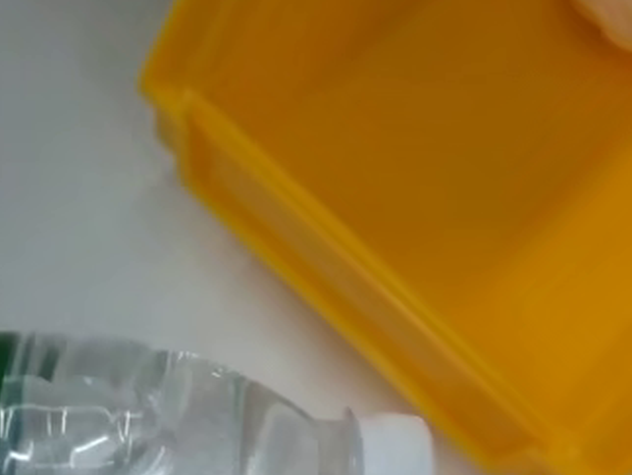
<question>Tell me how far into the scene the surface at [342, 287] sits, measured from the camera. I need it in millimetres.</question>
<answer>I'd say 284 mm.</answer>
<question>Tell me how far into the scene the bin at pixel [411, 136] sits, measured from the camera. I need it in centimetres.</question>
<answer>Close to 35.0 cm.</answer>
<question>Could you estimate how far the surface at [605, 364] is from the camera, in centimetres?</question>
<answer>Roughly 33.0 cm from the viewpoint.</answer>
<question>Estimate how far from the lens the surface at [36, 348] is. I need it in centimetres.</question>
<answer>About 27.0 cm from the camera.</answer>
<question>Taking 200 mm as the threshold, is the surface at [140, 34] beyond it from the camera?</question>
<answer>Yes.</answer>
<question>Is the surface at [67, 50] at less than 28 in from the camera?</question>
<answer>Yes.</answer>
